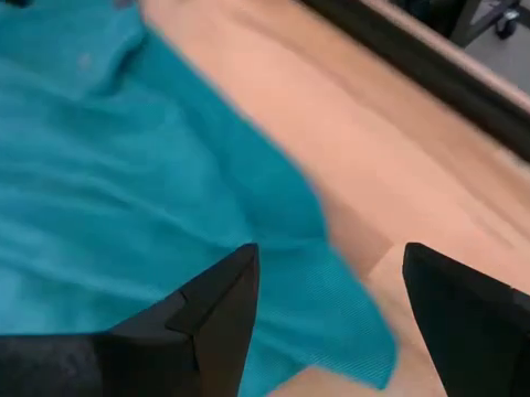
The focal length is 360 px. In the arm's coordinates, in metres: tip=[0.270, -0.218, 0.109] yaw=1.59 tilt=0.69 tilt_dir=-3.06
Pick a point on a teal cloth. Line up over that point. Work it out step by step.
Teal cloth: at (120, 181)
Where the gripper would land: (331, 292)
Gap right in the picture: about -0.143 m
Gap up in the picture: about 0.073 m
Picture right, in the arm's axes = (cos(yaw), sin(yaw)) = (cos(1.59), sin(1.59)) = (-0.019, 1.000)
Picture up, in the arm's axes = (-sin(yaw), cos(yaw)) = (-1.000, -0.019)
Move = gap right * picture right + gap up * picture up = -0.143 * (-0.019, 1.000) + 0.073 * (-1.000, -0.019) = (-0.070, -0.144) m
Goal = tip + move = (0.270, -0.218) + (-0.070, -0.144) = (0.200, -0.362) m
Distance to move = sqrt((-0.070)^2 + (-0.144)^2) = 0.160 m
Lined up before moving (within 0.02 m)? 0.160 >= 0.02, so no
